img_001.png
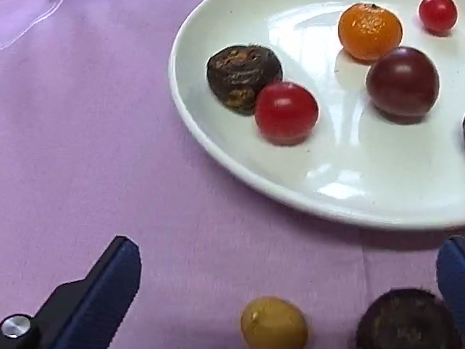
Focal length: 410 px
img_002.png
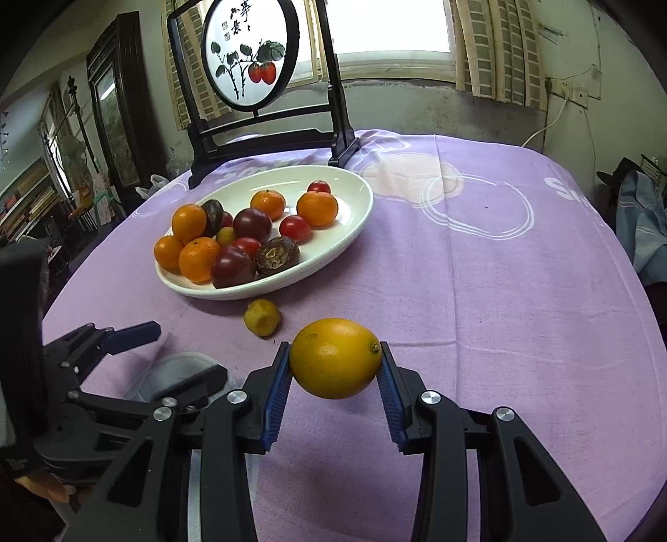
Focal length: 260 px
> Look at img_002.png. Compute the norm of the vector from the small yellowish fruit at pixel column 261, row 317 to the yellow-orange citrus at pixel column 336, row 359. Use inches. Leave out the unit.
3.8
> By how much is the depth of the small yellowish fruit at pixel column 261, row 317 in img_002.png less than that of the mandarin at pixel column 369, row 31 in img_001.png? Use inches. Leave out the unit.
2.9
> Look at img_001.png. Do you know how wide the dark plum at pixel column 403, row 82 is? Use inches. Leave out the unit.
1.6
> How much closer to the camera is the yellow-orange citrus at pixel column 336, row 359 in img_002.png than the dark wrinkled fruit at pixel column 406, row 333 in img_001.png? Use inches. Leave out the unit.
1.7
